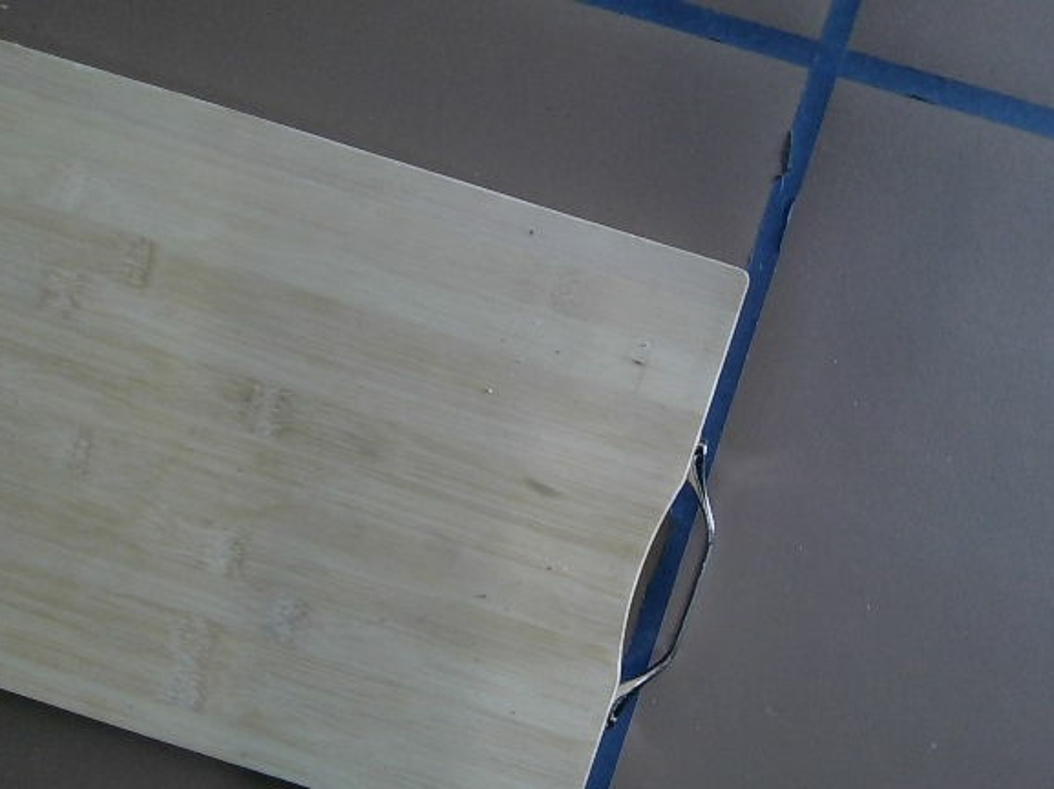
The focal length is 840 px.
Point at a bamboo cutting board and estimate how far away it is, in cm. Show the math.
Location: (347, 415)
Endpoints: (185, 746), (370, 155)
Apparent span = sqrt((370 - 185)**2 + (746 - 155)**2) = 619 px
Physical span ~ 24.0 cm
Distance = focal length * physical span / apparent span = 840 * 24.0 / 619 = 32.6 cm
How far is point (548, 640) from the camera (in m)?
0.324
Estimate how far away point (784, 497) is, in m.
0.328
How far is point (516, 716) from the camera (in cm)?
32.7
